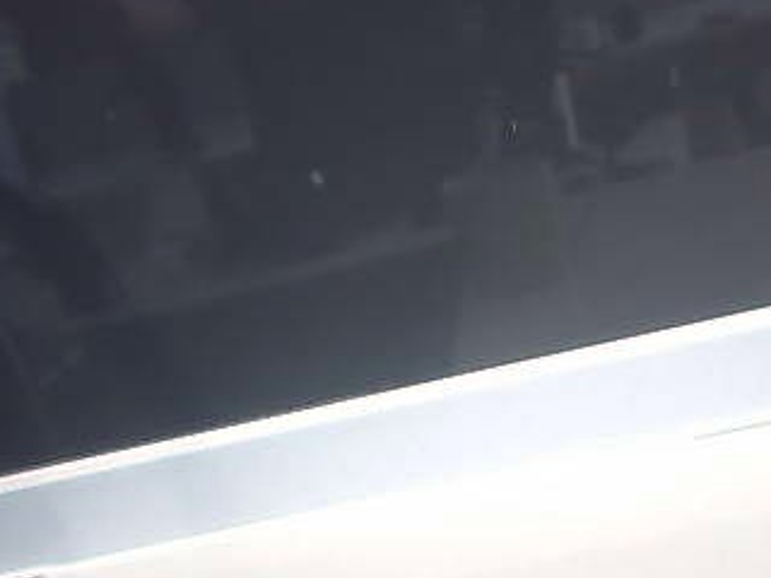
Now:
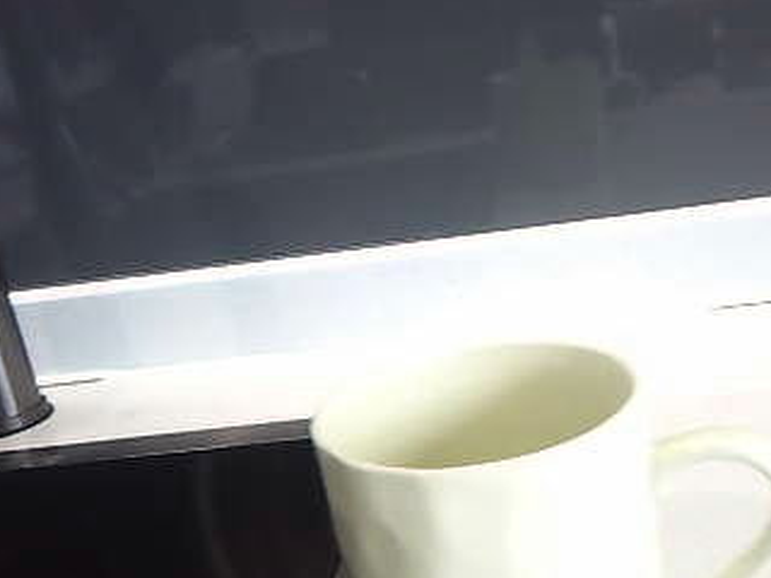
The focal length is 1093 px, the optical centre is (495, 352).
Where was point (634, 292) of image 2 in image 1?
[611, 428]
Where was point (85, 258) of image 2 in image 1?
[16, 445]
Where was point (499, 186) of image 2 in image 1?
[454, 327]
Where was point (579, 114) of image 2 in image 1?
[531, 244]
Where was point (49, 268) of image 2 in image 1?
out of view
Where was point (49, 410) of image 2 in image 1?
out of view
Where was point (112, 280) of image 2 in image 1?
[47, 466]
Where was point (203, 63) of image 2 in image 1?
[123, 230]
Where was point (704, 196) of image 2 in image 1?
[675, 317]
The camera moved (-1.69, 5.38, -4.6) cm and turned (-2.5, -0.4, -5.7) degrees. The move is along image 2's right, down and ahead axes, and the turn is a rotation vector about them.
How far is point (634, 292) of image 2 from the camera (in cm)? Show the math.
Match in image 1: (611, 428)
Lens distortion: small
With the camera's turn undone = (611, 428) rotated by (2.5, 0.4, 5.7) degrees = (613, 392)
Disparity in y = 392 - 292 = 100 px
Pixels from centre = 392 - 352 = 40 px
Depth = (focal length * move down - pixels from centre * move ahead) / disparity = (1093 * 5.38 - 40 * (-4.6)) / 100 = (5880.34 - (-184)) / 100 = 6064.34 / 100 = 60.6 cm
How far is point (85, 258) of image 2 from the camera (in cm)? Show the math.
Match in image 1: (16, 445)
Lens distortion: small
With the camera's turn undone = (16, 445) rotated by (2.5, 0.4, 5.7) degrees = (21, 350)
Disparity in y = 350 - 258 = 92 px
Pixels from centre = 350 - 352 = -2 px
Depth = (focal length * move down - pixels from centre * move ahead) / disparity = (1093 * 5.38 - (-2) * (-4.6)) / 92 = (5880.34 - 9.2) / 92 = 5871.14 / 92 = 63.8 cm
